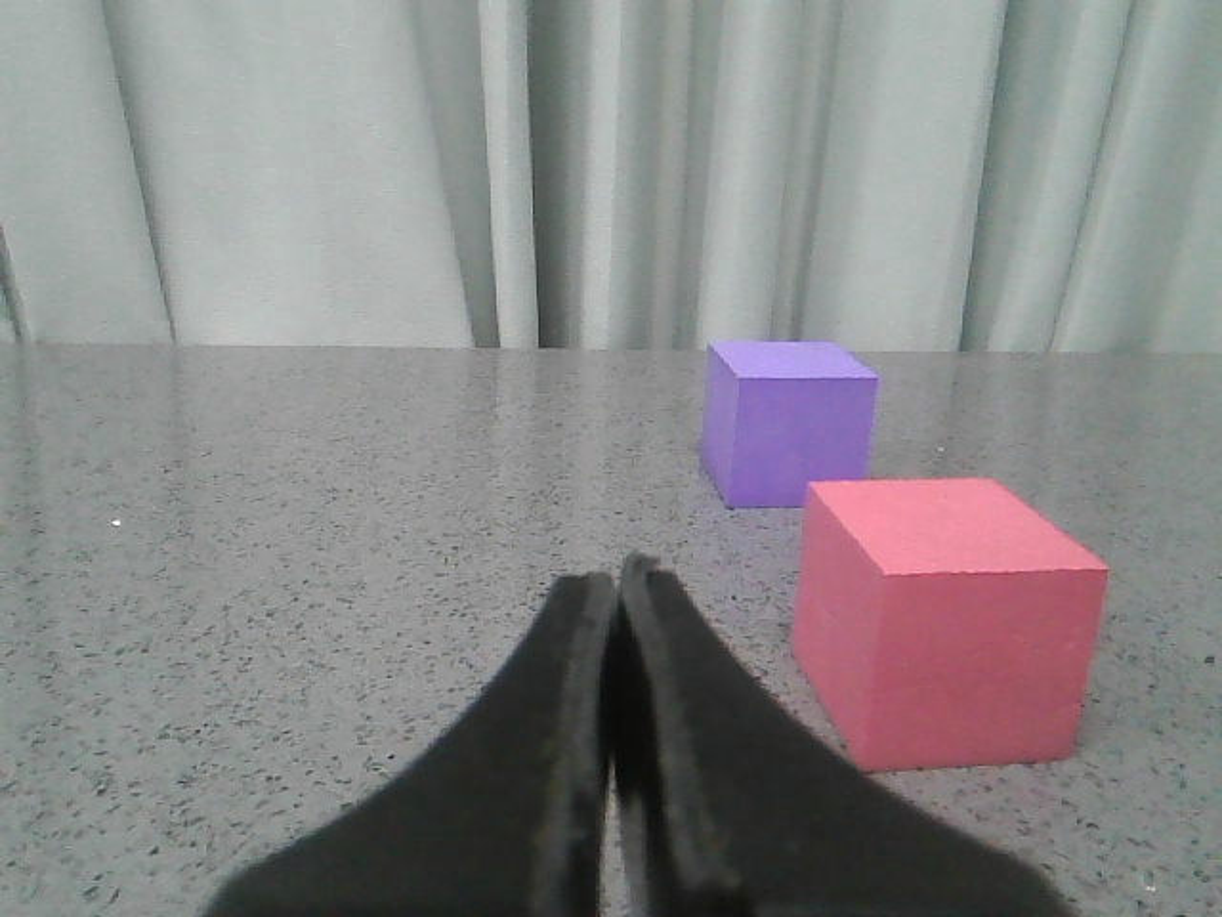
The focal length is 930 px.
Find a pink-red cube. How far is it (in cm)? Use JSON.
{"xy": [948, 610], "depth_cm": 23.5}
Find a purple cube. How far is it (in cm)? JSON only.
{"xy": [787, 402], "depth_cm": 39.2}
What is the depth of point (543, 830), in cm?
6.3
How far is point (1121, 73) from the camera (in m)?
0.636
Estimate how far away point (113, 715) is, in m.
0.262
